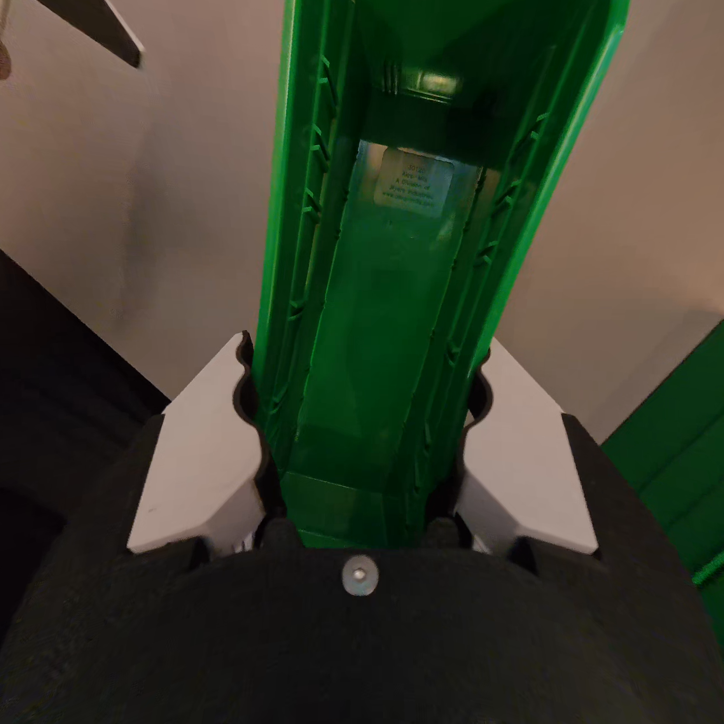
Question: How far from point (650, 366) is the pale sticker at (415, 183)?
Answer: 0.21 metres

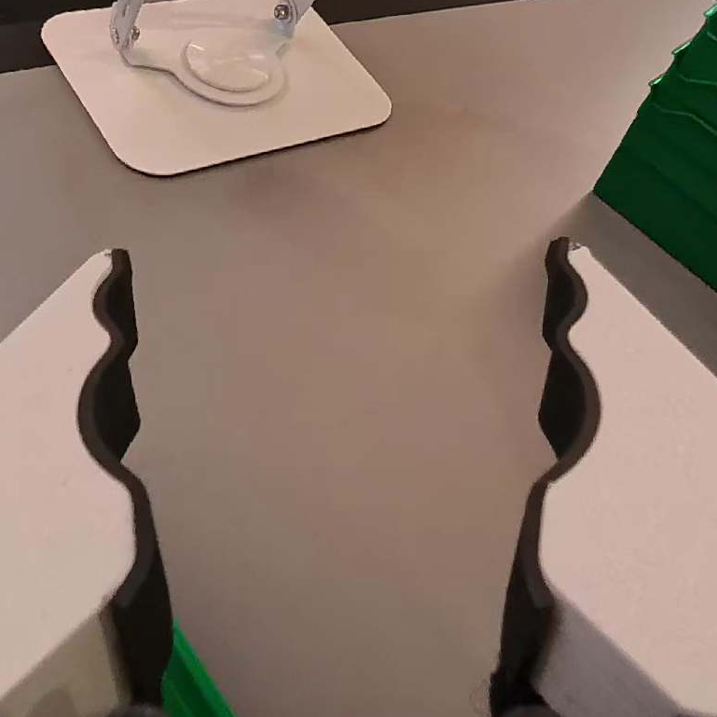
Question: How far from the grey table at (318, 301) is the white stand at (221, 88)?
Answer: 0.19 metres

